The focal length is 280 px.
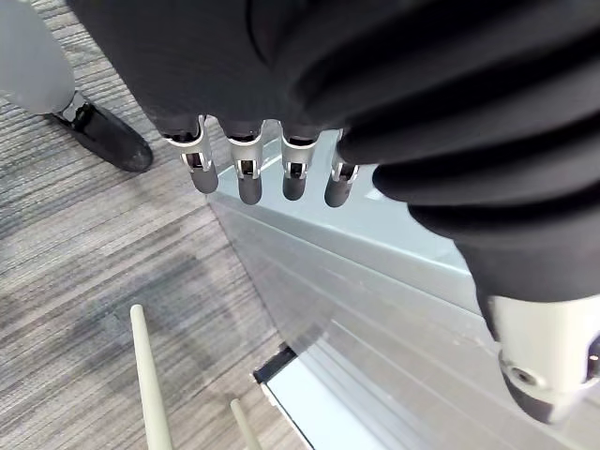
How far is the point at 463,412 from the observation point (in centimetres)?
29.8

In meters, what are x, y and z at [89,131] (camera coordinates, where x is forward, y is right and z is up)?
(0.460, -0.354, 0.166)

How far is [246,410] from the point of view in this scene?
0.85 meters

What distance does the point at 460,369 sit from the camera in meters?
0.26

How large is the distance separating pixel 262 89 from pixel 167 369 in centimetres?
75.7

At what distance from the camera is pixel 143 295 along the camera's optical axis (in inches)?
23.45

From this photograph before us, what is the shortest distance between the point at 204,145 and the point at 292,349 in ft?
2.54

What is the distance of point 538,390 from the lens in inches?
4.13

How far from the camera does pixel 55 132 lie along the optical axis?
474mm

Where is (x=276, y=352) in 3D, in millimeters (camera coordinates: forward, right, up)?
(847, -95, -355)

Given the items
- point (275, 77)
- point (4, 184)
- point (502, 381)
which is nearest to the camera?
point (275, 77)

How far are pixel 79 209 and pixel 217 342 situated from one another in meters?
0.42

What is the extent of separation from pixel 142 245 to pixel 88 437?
17.44 inches

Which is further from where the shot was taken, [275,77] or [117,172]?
[117,172]

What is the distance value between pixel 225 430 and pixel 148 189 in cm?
71.3

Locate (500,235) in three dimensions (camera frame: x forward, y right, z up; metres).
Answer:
(0.061, 0.041, 0.000)

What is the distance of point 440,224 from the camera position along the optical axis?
73mm

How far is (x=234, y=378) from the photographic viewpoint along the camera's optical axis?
0.79 meters

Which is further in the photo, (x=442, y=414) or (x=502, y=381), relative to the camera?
(x=442, y=414)

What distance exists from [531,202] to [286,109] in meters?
0.06

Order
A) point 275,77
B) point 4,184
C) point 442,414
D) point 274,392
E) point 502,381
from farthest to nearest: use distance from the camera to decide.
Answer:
point 274,392 > point 4,184 > point 442,414 > point 502,381 > point 275,77

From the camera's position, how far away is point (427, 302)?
23.1 cm

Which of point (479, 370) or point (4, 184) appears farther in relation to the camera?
point (4, 184)
